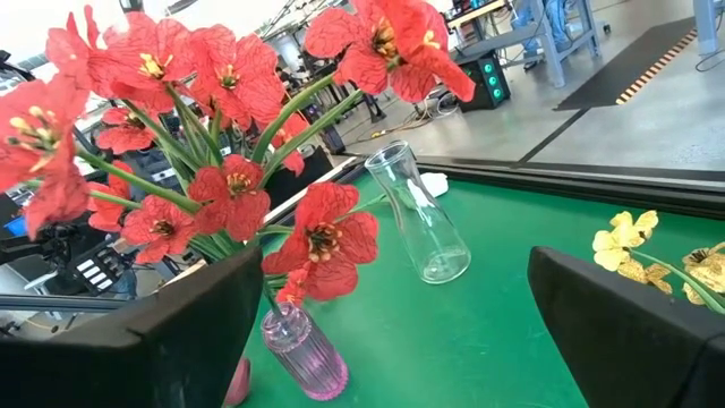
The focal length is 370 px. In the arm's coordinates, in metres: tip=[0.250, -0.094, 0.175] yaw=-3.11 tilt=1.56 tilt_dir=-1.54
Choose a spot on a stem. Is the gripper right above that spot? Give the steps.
Stem: pixel (708, 295)
Where the gripper would land: below the picture
Error right in the picture ≈ 0.135 m
Error up in the picture ≈ 0.080 m
Picture right, in the arm's axes = (cos(yaw), sin(yaw)) = (cos(-3.11), sin(-3.11)) = (-1.000, -0.032)
Picture up, in the arm's axes = (-sin(yaw), cos(yaw)) = (0.032, -1.000)
Move = error right × picture right + error up × picture up = 0.135 × (-1.000, -0.032) + 0.080 × (0.032, -1.000) = (-0.132, -0.084) m
Goal = tip + move = (0.250, -0.094) + (-0.132, -0.084) = (0.118, -0.178) m
Distance to move = √((-0.132)² + (-0.084)²) = 0.156 m
Lined up (within 0.02 m)? 0.156 ≥ 0.02, so no
